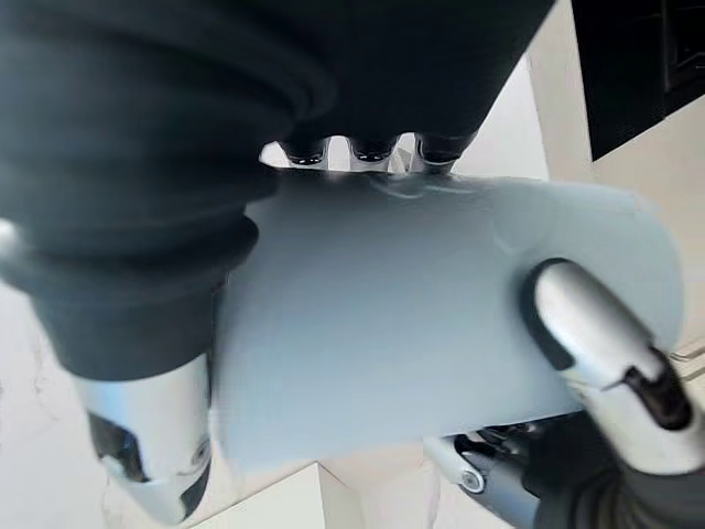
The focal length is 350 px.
Between the spot at (310, 343) and the spot at (228, 212), how far is it? (in cm) Digits only.
=> 4.1
Guess how far the spot at (231, 64) is from the lens. (in cm) Digits only.
=> 4.5
Depth to the spot at (643, 468), please. (in cm) Digits only.
=> 7.6
farther from camera: the spot at (316, 33) or the spot at (564, 369)?
=> spot at (564, 369)
For my depth test, please say which of the spot at (228, 212) and the spot at (310, 343) is the farther object.
=> spot at (310, 343)
